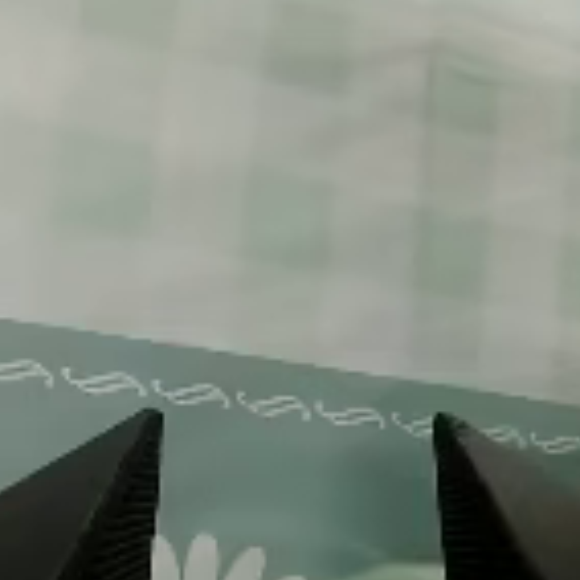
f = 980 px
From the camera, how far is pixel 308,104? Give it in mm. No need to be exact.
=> 428 millimeters
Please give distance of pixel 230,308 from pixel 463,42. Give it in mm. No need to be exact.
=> 173 millimeters
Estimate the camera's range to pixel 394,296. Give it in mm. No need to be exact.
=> 429 millimeters
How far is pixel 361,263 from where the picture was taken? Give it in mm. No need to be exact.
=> 425 millimeters
